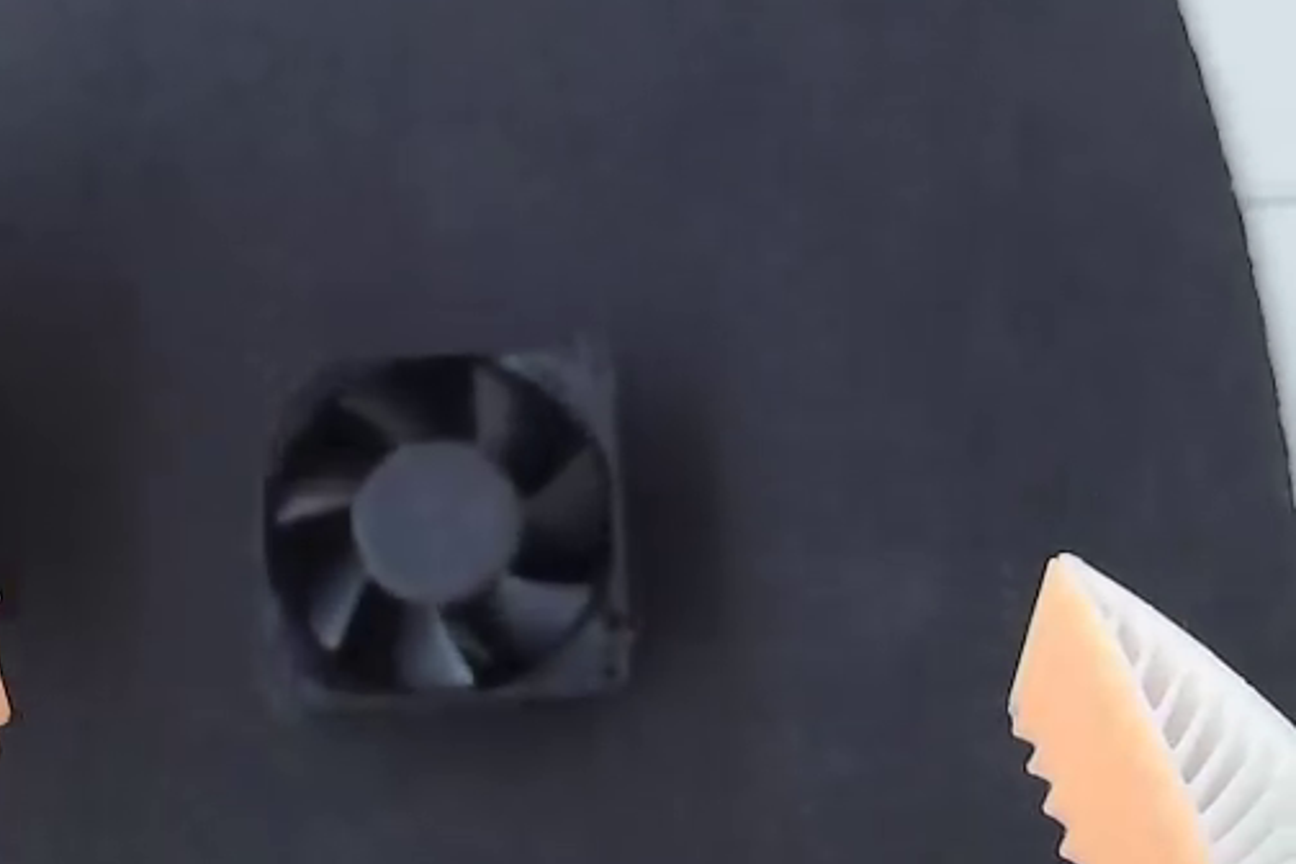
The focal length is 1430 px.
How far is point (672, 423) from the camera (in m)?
0.396
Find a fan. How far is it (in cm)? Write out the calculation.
Location: (443, 520)
Opposite edges: (265, 530), (615, 522)
Span in the image = sqrt((615 - 265)^2 + (530 - 522)^2) = 350 px
True span: about 9.0 cm
Depth = focal length * true span / span in the image = 1430 * 9.0 / 350 = 36.8 cm
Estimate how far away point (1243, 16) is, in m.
0.428
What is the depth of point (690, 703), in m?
0.373
